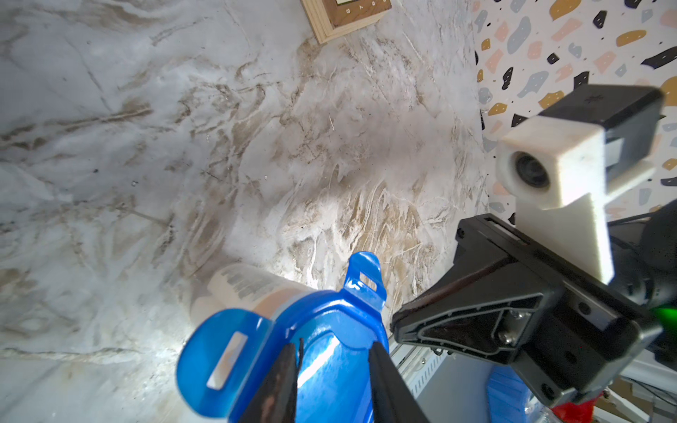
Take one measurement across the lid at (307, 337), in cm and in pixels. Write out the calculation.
True size: about 9.3 cm
Opposite edges: (190, 337), (386, 337)
Size in the image = 386 - 190 = 196 px
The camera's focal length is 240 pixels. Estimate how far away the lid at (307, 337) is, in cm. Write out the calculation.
Distance from the camera = focal length * true size / size in the image = 240 * 9.3 / 196 = 11.4 cm
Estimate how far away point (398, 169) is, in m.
0.380
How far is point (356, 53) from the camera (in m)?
0.317
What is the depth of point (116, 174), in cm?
17.0
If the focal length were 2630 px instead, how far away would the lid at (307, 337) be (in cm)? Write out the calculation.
Distance from the camera = focal length * true size / size in the image = 2630 * 9.3 / 196 = 124.8 cm
